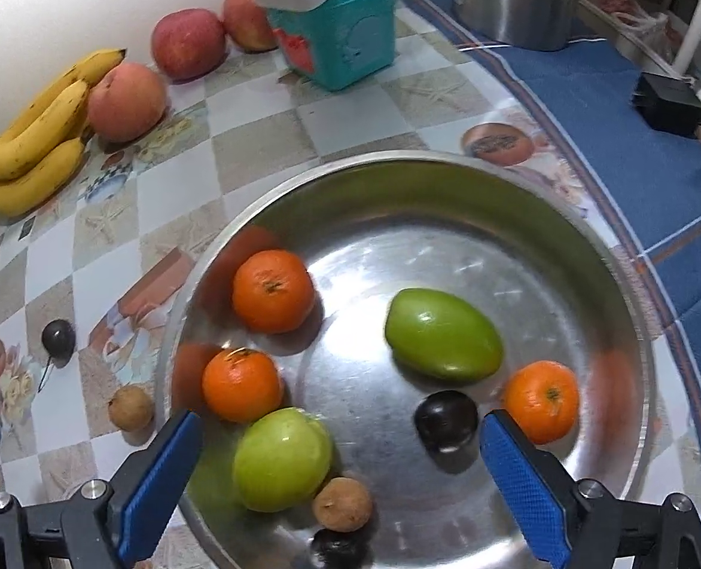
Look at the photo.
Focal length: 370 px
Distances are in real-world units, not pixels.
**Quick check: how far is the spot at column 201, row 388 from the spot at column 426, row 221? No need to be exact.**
15 cm

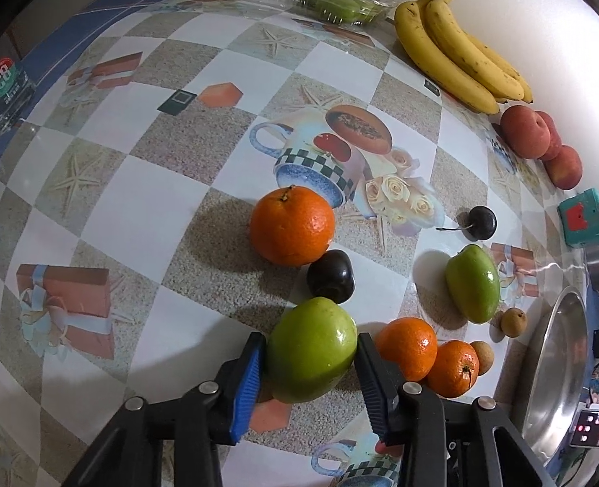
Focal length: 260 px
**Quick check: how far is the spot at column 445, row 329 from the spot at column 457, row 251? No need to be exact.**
6 cm

